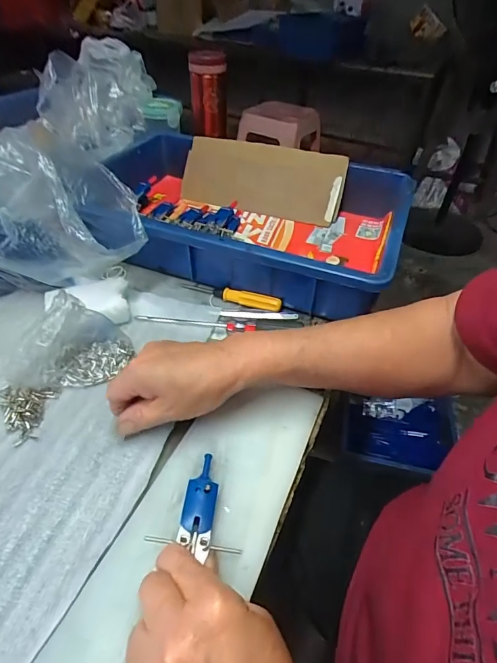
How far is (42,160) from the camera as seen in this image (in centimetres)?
33.7

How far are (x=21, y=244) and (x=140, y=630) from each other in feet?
1.064

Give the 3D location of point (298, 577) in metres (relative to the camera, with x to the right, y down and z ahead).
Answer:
(0.052, 0.253, 0.393)

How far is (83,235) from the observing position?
1.150 ft

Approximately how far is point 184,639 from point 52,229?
1.094 ft

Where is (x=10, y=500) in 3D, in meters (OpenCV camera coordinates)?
(-0.169, 0.120, 0.271)

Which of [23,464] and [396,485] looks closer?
[23,464]

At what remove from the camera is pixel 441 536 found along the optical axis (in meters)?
0.196

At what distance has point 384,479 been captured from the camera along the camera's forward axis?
43.6cm

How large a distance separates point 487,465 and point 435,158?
2.300m

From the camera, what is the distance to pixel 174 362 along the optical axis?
27.7cm

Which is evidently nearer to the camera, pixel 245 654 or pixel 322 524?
pixel 245 654

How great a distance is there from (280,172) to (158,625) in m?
0.572

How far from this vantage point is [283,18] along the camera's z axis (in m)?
1.542

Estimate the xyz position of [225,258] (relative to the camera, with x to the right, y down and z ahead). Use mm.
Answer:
(-25, -80, 416)

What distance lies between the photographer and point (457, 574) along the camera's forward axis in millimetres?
184

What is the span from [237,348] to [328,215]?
382 millimetres

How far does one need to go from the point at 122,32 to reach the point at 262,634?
264.6cm

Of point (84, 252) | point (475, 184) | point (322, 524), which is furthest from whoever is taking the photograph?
point (475, 184)

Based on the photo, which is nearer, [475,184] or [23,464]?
[23,464]

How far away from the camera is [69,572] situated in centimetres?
23.8

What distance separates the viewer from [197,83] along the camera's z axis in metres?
0.617

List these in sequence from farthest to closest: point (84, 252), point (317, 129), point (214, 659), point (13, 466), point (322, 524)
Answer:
point (317, 129)
point (322, 524)
point (84, 252)
point (13, 466)
point (214, 659)
